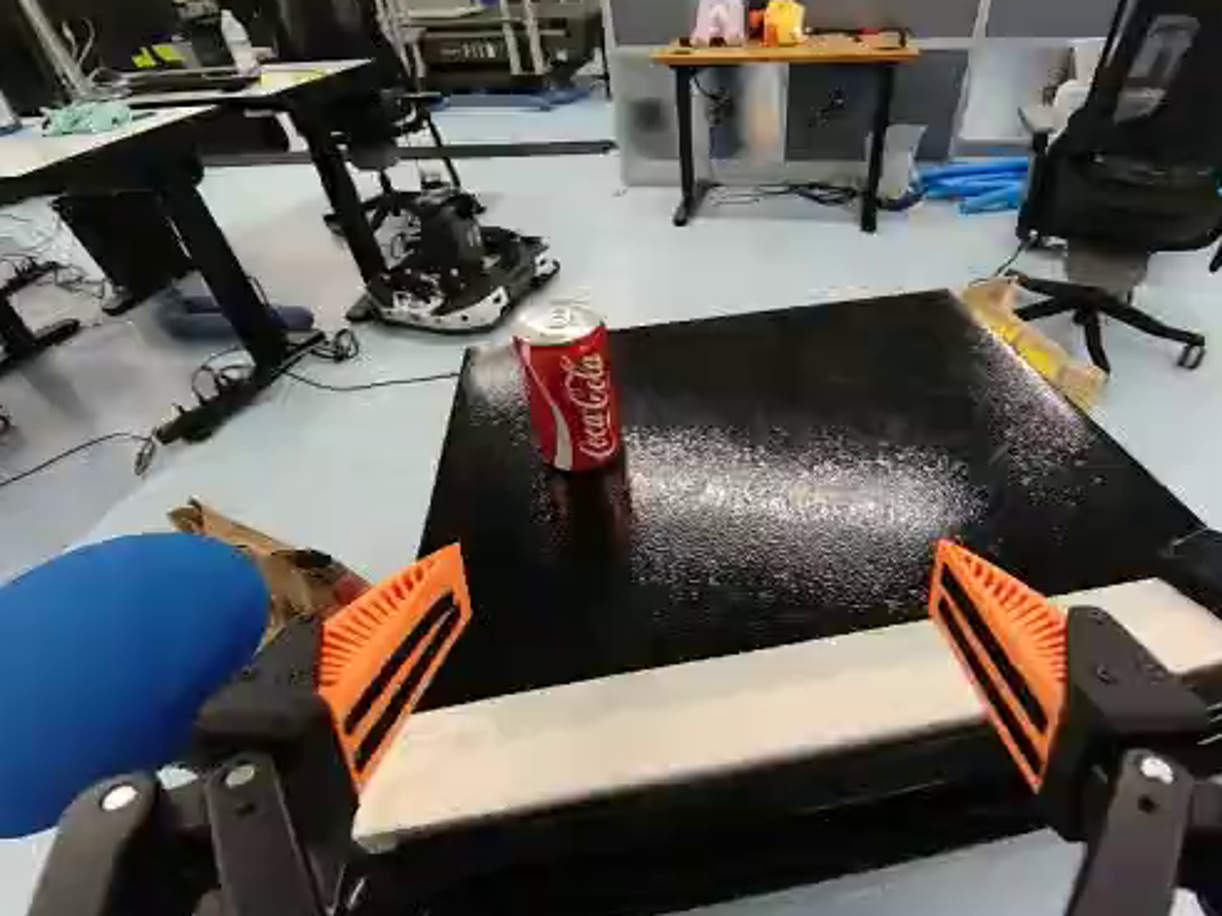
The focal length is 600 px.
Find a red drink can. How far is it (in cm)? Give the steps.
Pixel: (568, 384)
Endpoints: (553, 307), (586, 469)
Apparent size = sqrt((586 - 553)^2 + (469 - 307)^2) = 165 px
Real size ≈ 10.9 cm
Distance from the camera = focal length * real size / apparent size = 600 * 10.9 / 165 = 39.6 cm
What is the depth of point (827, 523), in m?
0.365
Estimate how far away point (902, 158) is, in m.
2.812
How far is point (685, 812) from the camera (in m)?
0.256
